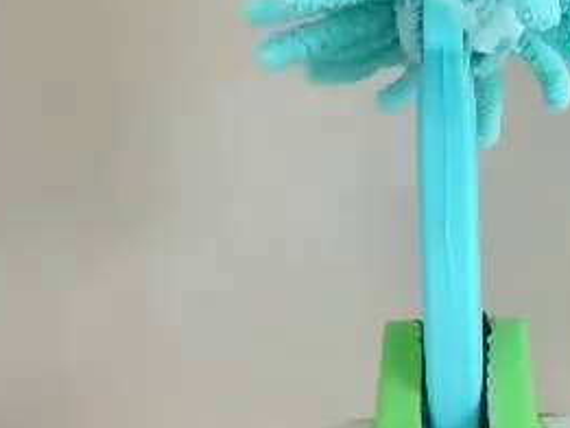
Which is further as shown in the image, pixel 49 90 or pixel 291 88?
pixel 291 88

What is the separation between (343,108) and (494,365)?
0.326m

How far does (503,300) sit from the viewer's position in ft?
1.533

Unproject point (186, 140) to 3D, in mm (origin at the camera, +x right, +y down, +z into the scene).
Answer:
(-52, -38, 413)

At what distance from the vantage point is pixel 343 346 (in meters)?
0.432

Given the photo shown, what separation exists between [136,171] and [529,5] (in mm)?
310

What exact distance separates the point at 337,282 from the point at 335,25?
0.306 meters

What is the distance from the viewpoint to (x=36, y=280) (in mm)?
383

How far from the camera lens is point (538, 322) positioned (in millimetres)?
475

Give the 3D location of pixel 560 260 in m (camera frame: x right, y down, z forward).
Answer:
(0.174, 0.031, 0.483)

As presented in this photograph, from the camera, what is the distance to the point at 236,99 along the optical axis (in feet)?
1.390

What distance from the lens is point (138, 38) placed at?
0.408m

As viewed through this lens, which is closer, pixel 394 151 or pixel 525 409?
pixel 525 409

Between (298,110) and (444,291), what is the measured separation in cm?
31.3

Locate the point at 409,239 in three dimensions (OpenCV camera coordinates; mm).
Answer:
(71, 15, 450)

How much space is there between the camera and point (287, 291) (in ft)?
1.393

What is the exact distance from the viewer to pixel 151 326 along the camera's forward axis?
1.313 feet

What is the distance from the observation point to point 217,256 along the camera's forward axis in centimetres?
41.4

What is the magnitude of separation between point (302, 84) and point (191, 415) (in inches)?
7.43

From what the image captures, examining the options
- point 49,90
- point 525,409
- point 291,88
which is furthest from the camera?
point 291,88

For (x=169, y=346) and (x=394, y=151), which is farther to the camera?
(x=394, y=151)

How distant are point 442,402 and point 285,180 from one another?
307 mm

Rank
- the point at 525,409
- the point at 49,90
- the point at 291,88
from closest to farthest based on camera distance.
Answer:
the point at 525,409
the point at 49,90
the point at 291,88
